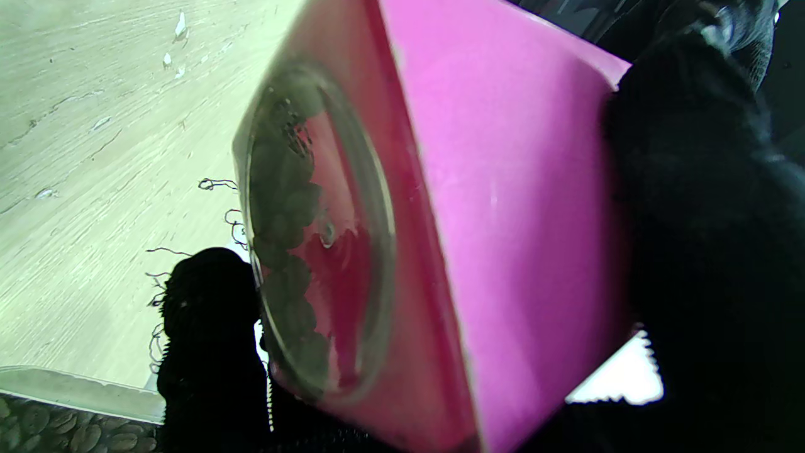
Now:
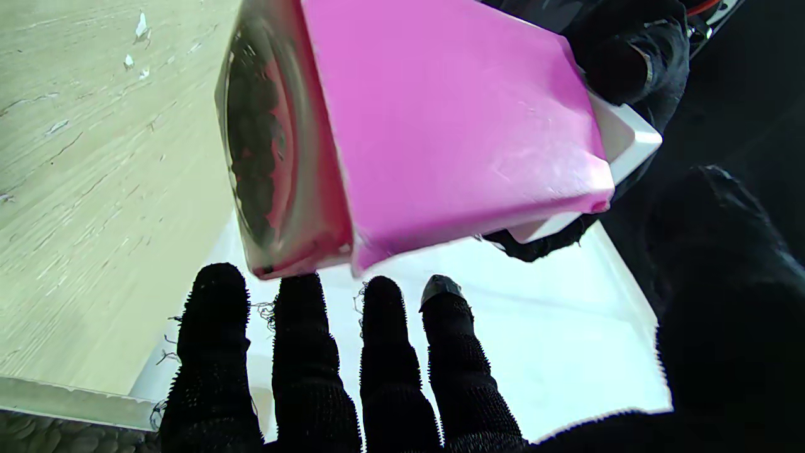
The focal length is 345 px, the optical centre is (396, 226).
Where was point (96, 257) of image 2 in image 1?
[125, 251]
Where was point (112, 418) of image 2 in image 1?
[148, 414]
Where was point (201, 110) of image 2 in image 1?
[227, 108]
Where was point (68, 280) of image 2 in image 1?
[99, 274]
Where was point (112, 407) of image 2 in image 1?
[147, 403]
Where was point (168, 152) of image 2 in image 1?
[196, 149]
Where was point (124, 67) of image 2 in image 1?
[162, 65]
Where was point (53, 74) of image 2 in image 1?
[99, 72]
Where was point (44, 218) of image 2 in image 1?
[83, 213]
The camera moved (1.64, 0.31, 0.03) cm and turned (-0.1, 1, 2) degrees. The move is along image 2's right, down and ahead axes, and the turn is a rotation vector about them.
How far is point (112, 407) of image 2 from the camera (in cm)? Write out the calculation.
In image 1: (147, 403)
Lens distortion: small
With the camera's turn undone = (147, 403) rotated by (0.1, -1, -2) degrees = (144, 413)
Parallax in x = 144 - 112 = 32 px
Pixels from centre = 144 - 396 = -252 px
Depth = (focal length * move right - pixels from centre * move ahead) / parallax = (345 * 1.64 - (-252) * 0.03) / 32 = (565.8 - (-7.56)) / 32 = 573.36 / 32 = 17.9 cm
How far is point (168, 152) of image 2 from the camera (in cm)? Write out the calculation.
In image 1: (196, 149)
Lens distortion: small
With the camera's turn undone = (196, 149) rotated by (0.1, -1, -2) degrees = (185, 155)
Parallax in x = 185 - 168 = 17 px
Pixels from centre = 185 - 396 = -211 px
Depth = (focal length * move right - pixels from centre * move ahead) / parallax = (345 * 1.64 - (-211) * 0.03) / 17 = (565.8 - (-6.33)) / 17 = 572.13 / 17 = 33.7 cm
